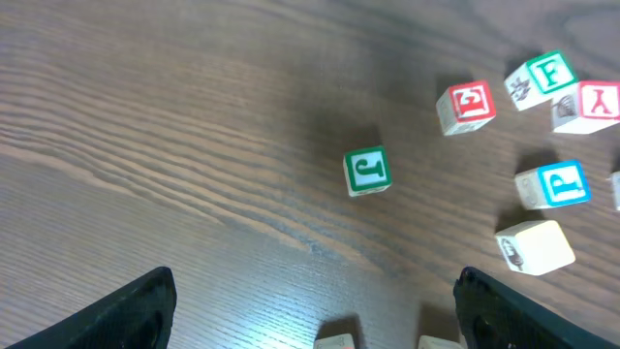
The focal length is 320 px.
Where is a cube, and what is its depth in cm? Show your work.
Position in the image: (466, 106)
Opposite edges: (459, 84), (471, 130)
Apparent span = √((471 − 459)² + (130 − 84)²) = 48 px
Physical span ≈ 3.7 cm
Distance from the camera = focal length × physical span / apparent span = 320 × 3.7 / 48 = 24.7 cm
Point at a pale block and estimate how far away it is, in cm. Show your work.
Position in the image: (364, 163)
Opposite edges: (344, 175), (388, 167)
Apparent span = √((388 − 344)² + (175 − 167)²) = 45 px
Physical span ≈ 3.3 cm
Distance from the camera = focal length × physical span / apparent span = 320 × 3.3 / 45 = 23.5 cm
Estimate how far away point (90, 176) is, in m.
0.28
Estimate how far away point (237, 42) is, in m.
0.29
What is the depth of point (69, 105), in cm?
29.1
